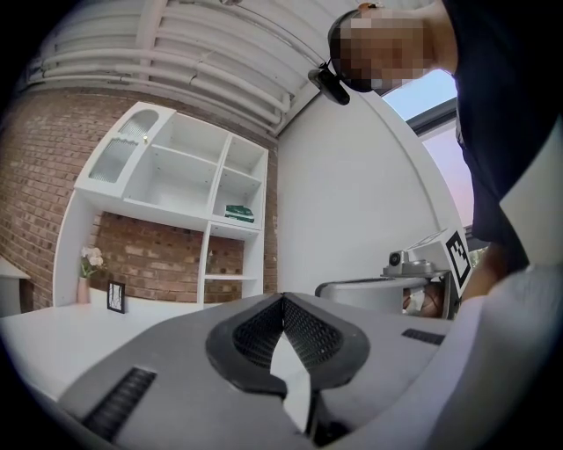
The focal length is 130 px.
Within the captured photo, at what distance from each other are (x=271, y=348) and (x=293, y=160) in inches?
54.60

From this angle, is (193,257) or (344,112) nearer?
(193,257)

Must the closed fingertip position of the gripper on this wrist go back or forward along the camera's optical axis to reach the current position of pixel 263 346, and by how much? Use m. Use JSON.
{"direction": "back", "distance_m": 0.040}

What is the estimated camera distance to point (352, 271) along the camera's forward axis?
2.073ft

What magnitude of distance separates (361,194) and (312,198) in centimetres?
35.8

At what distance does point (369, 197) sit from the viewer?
62.5cm

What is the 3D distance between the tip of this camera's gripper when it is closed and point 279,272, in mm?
1033

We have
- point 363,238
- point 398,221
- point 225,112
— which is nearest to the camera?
point 398,221

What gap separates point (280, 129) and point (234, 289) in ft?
5.71

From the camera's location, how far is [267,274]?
3.453ft

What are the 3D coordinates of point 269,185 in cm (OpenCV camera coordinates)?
(-14.3, -41.3, 132.4)

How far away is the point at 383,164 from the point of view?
1.904ft

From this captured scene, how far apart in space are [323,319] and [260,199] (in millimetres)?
809

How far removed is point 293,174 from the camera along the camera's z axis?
1.19 m

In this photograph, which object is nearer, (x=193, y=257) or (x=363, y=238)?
(x=363, y=238)

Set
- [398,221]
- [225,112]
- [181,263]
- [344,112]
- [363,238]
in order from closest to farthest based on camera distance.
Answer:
[398,221]
[363,238]
[181,263]
[344,112]
[225,112]

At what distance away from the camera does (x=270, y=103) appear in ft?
3.47

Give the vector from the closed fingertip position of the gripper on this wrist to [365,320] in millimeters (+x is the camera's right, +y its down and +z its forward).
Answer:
(36, -2, -55)

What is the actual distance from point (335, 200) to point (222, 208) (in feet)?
2.49

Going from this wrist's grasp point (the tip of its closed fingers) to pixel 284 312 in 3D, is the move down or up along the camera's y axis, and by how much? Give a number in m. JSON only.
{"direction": "down", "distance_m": 0.018}

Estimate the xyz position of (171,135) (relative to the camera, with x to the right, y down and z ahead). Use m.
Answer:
(-0.805, -0.648, 0.679)

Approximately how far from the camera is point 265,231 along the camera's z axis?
114.9cm

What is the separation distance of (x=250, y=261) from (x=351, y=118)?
4.104 ft

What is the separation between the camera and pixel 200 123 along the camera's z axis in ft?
2.22

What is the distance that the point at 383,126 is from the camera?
1.903 ft

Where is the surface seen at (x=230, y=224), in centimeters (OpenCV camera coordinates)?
(-26.5, -0.3, 64.2)
